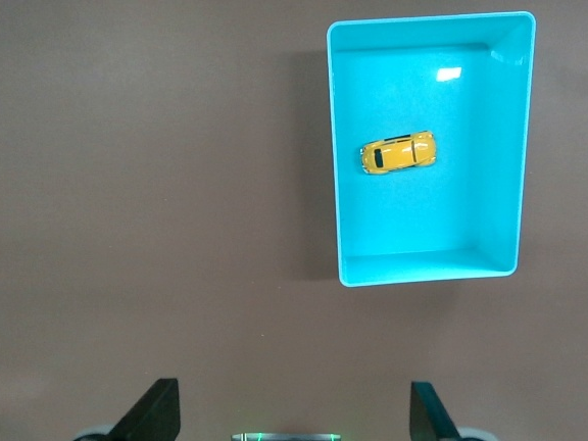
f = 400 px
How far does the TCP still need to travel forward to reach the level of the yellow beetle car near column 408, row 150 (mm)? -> I'd say 404 millimetres.
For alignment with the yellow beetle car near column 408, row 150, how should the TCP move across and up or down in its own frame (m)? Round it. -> Go 0.13 metres right and 0.15 metres up.
